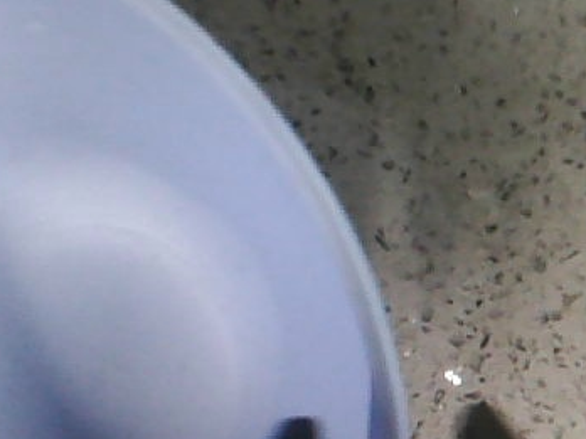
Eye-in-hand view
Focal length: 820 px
Check whether pixel (103, 29) lies at a greater depth than pixel (265, 217). Yes or no? -> no
What's the camera's distance to pixel (561, 379)? A rough figure will do. Spell it out. -> one hundred fifty-eight millimetres
does pixel (544, 234) exceed 300 millimetres in distance from the camera
Yes or no? -> no
How far does pixel (287, 317) lie from the point of view of this shot? A rough figure will do. Spell it out. -> one hundred fifty-three millimetres
Say whether pixel (15, 118) is located less than 70 millimetres from the camera that shot this. Yes or no? -> no
